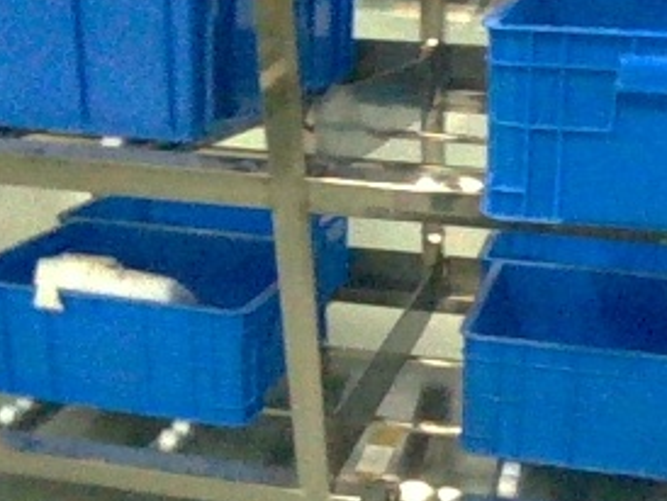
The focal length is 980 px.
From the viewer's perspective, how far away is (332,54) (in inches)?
60.43

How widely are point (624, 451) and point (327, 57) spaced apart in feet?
2.431

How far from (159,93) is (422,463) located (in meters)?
0.792

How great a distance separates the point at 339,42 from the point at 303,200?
652 millimetres

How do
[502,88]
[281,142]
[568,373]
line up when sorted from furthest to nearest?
1. [568,373]
2. [281,142]
3. [502,88]

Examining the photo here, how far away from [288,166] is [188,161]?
116mm

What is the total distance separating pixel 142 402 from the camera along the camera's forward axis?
132.0 centimetres

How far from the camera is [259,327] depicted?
50.55 inches

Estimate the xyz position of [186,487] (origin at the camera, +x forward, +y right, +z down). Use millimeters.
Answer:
(1219, -179, 293)

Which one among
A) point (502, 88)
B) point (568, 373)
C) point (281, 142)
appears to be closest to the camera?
point (502, 88)

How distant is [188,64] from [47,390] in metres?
0.557

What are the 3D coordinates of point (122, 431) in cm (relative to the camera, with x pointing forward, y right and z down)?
(144.6, -30.0, 26.4)

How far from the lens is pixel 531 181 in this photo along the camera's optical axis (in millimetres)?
792

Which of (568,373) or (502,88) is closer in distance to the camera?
(502,88)

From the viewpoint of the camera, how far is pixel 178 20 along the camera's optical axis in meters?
1.012

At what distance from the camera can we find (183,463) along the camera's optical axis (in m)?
1.231

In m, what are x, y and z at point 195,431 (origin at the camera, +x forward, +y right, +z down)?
(1.432, -0.196, 0.264)

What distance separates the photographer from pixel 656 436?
3.717 feet

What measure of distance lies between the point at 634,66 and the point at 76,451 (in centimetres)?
86.2

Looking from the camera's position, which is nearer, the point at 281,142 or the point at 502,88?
the point at 502,88

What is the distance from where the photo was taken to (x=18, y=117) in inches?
43.50

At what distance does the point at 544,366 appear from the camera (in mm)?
1139
